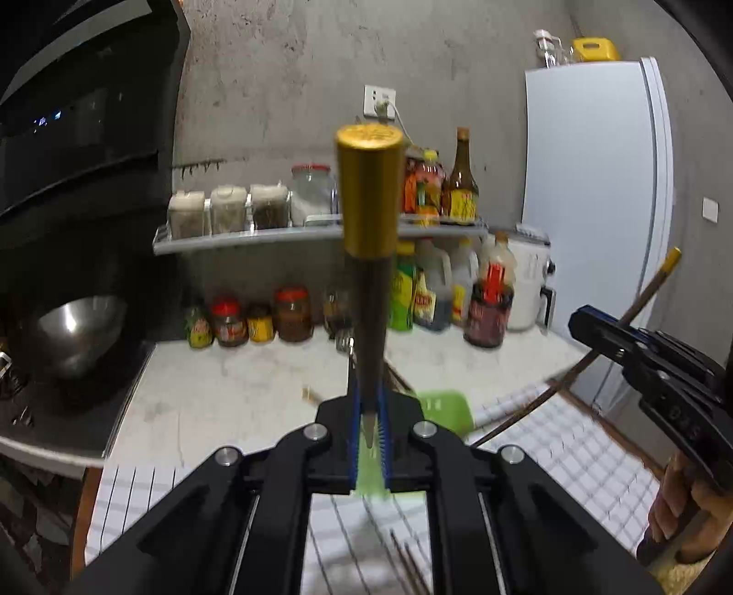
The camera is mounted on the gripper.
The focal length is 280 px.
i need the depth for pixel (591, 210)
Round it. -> ~59 cm
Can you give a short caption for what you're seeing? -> A gripper holds a gold-tipped dark stick upright in a kitchen with jars and bottles along the wall.
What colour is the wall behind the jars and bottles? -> Grey
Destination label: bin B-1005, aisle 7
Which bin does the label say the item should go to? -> The label says it should go to bin B-1005.
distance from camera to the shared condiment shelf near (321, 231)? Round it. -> ~55 cm
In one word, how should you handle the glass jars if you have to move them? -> Gently
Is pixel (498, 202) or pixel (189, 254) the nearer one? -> pixel (189, 254)
